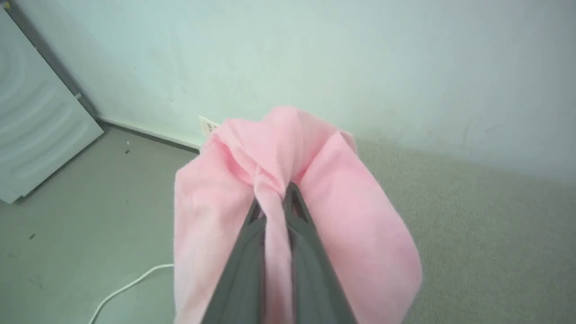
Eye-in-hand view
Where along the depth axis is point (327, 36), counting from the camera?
~0.420 meters
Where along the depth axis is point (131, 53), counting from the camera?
~0.777 meters
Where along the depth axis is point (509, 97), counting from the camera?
~0.346 meters
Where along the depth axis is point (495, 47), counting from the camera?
~0.310 meters
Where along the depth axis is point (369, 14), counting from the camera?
~0.359 meters
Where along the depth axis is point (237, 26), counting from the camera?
~0.495 meters
